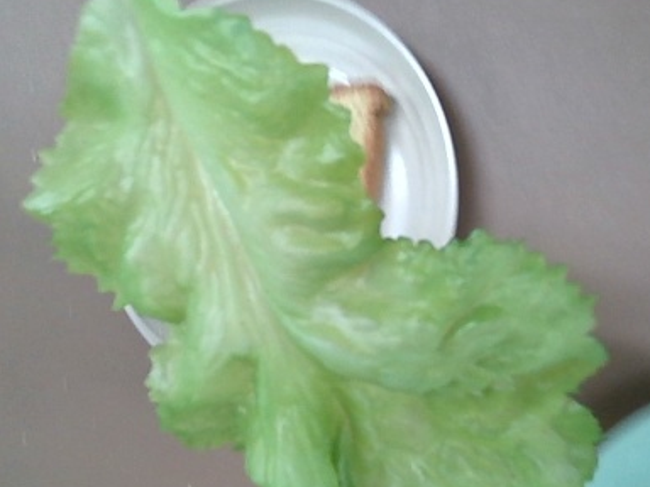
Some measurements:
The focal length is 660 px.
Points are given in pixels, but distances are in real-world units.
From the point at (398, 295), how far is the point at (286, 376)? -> I'd say 3.0 centimeters.
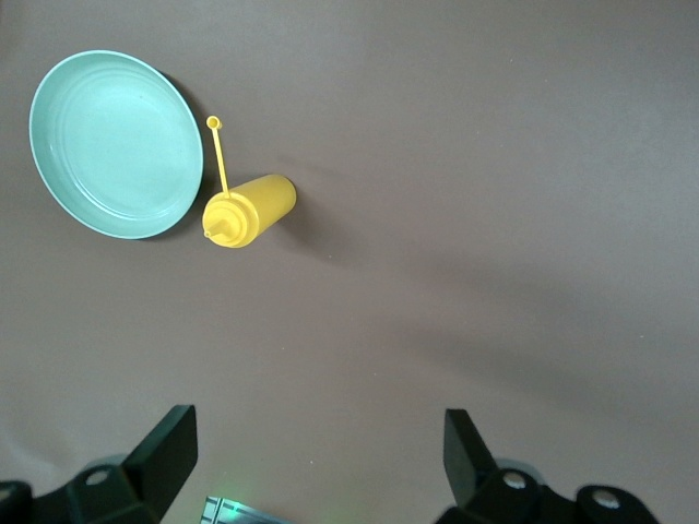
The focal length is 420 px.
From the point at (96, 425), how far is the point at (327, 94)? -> I'd say 56.6 centimeters.
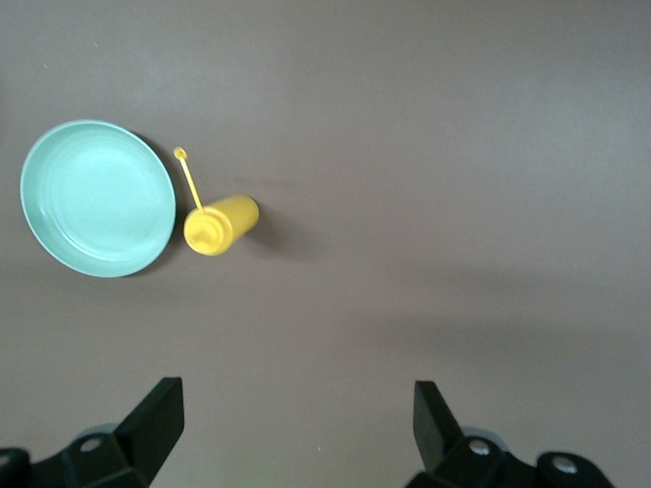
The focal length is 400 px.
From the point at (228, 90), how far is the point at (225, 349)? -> I'd say 34.7 centimeters.
